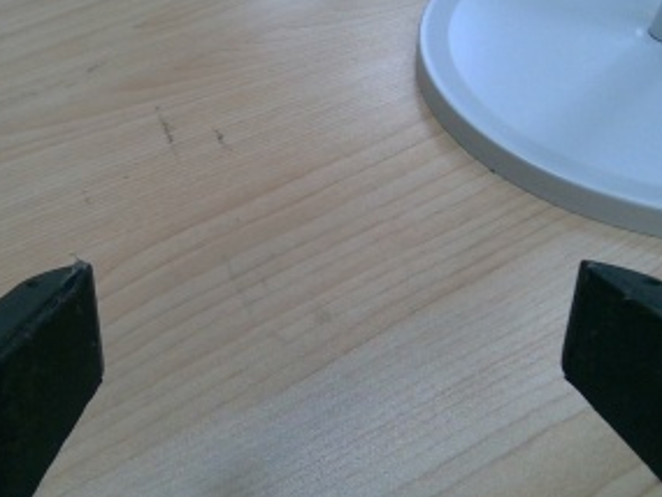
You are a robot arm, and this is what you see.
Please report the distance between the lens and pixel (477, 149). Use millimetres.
206 millimetres
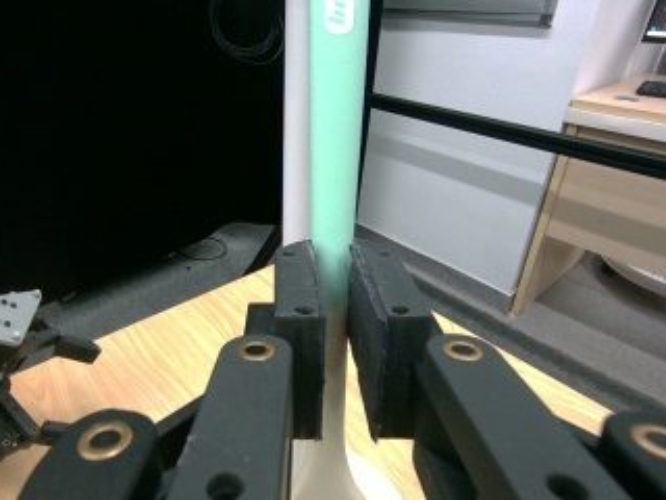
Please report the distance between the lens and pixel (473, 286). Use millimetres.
1705 millimetres
